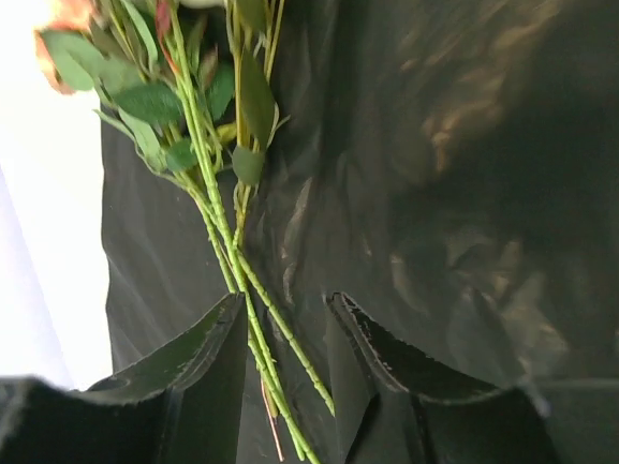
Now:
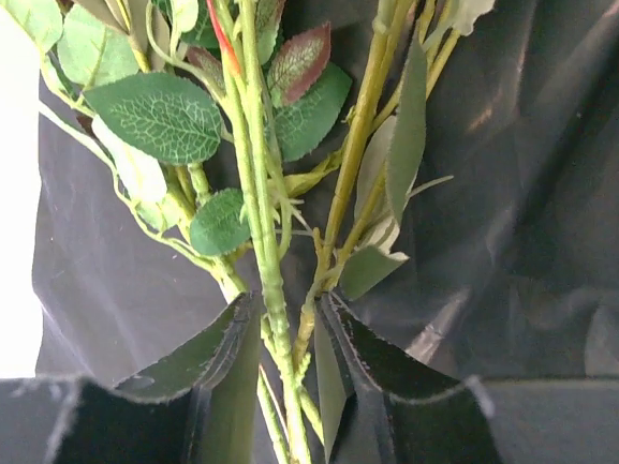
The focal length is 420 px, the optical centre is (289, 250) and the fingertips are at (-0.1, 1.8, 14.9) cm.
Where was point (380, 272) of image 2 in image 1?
[255, 164]
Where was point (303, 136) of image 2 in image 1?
[218, 105]
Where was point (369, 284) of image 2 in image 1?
[254, 175]
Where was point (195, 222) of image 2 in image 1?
[168, 153]
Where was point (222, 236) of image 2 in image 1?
[183, 160]
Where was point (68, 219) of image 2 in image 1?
[119, 191]
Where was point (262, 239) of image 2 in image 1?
[203, 160]
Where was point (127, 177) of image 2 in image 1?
[140, 142]
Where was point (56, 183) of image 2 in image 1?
[111, 168]
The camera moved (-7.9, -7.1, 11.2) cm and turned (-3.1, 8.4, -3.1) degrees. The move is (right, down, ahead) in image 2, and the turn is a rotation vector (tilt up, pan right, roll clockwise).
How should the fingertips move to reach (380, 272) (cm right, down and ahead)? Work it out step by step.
Same point in image 1: (255, 164)
Lens distortion: small
Without the rotation = (255, 164) rotated by (3.1, -8.4, 3.1) degrees = (197, 134)
Parallax in x = 197 - 380 = -183 px
Pixels from centre = 197 - 289 = -92 px
Depth = (focal length * move right - pixels from centre * move ahead) / parallax = (420 * (-7.9) - (-92) * 11.2) / (-183) = (-3318 - (-1030.4)) / (-183) = -2287.6 / (-183) = 12.5 cm
Right of the camera = (x - centre x) * depth / focal length = (380 - 289) * 12.5 / 420 = 2.7 cm
Down from the camera = (y - centre y) * depth / focal length = (272 - 250) * 12.5 / 420 = 0.7 cm
From the fingertips = (right, down, depth) - fingertips = (2.7, 0.7, 12.5) - (-0.1, 1.8, 14.9) = (2.8, -1.1, -2.4) cm
If I closed now, would that point be between the fingertips? no
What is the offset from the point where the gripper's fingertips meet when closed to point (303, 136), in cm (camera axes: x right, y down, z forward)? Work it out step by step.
Same point in image 1: (218, 105)
Lens distortion: small
Without the rotation = (218, 105) rotated by (3.1, -8.4, 3.1) degrees = (160, 68)
Parallax in x = 160 - 303 = -143 px
Pixels from centre = 160 - 289 = -129 px
Depth = (focal length * move right - pixels from centre * move ahead) / parallax = (420 * (-7.9) - (-129) * 11.2) / (-143) = (-3318 - (-1444.8)) / (-143) = -1873.2 / (-143) = 13.1 cm
Right of the camera = (x - centre x) * depth / focal length = (303 - 289) * 13.1 / 420 = 0.4 cm
Down from the camera = (y - centre y) * depth / focal length = (136 - 250) * 13.1 / 420 = -3.6 cm
From the fingertips = (right, down, depth) - fingertips = (0.4, -3.6, 13.1) - (-0.1, 1.8, 14.9) = (0.5, -5.4, -1.8) cm
If I closed now, would that point be between the fingertips? no
